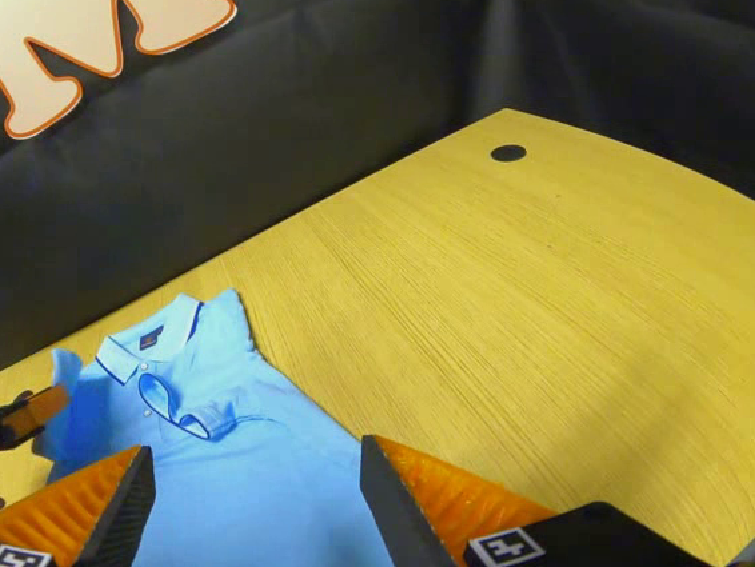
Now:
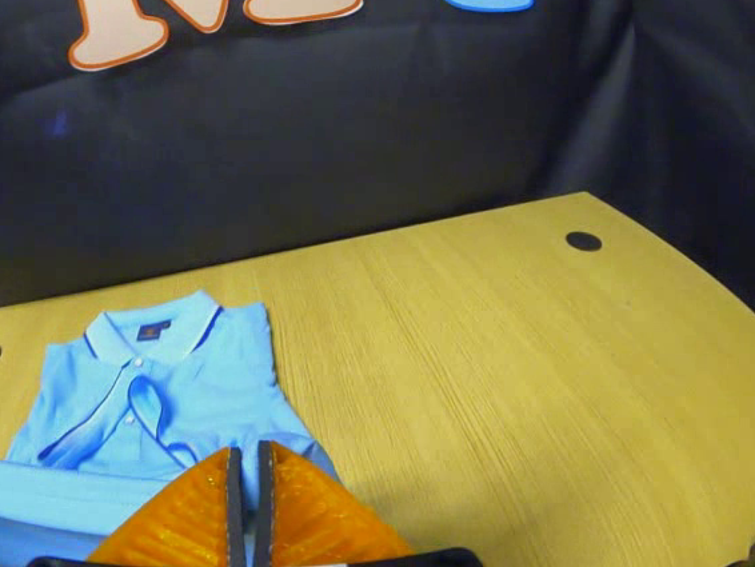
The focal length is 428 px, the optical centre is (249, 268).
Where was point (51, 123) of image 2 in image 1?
[10, 191]
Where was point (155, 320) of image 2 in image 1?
[150, 330]
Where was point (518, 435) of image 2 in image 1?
[474, 342]
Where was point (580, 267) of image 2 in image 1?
[508, 177]
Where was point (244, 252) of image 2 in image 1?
[211, 251]
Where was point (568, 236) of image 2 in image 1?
[493, 153]
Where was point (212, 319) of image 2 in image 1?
[196, 314]
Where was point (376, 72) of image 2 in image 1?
[266, 66]
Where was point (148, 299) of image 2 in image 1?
[142, 314]
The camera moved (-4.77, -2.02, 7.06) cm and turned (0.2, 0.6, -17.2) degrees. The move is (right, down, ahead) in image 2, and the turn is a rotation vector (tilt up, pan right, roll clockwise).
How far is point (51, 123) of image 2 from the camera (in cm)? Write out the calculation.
Same point in image 1: (10, 191)
Lens distortion: too large to triangulate
Depth ≈ 46.0 cm
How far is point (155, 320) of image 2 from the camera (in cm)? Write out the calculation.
Same point in image 1: (150, 330)
Lens distortion: too large to triangulate
Depth ≈ 51.9 cm
